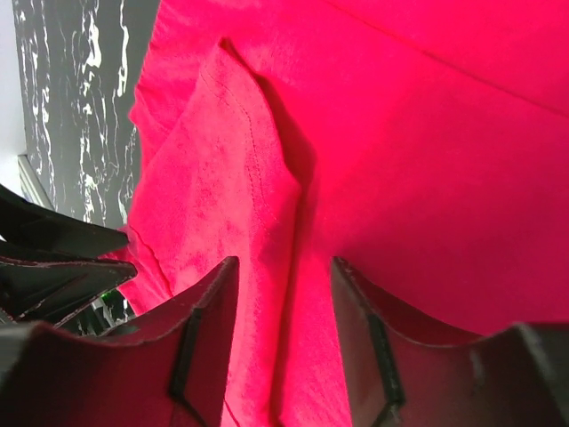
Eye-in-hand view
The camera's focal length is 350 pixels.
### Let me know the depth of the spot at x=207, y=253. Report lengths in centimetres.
That's 20.3 cm.

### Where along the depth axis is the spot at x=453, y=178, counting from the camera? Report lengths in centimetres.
Roughly 10.8 cm.

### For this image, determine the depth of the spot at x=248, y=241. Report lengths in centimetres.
Somewhere near 17.2 cm.

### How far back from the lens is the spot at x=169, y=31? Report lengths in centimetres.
Somewhere near 18.9 cm.

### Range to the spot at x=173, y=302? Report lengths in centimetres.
It's about 9.4 cm away.

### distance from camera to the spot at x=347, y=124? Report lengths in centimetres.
Depth: 13.0 cm.

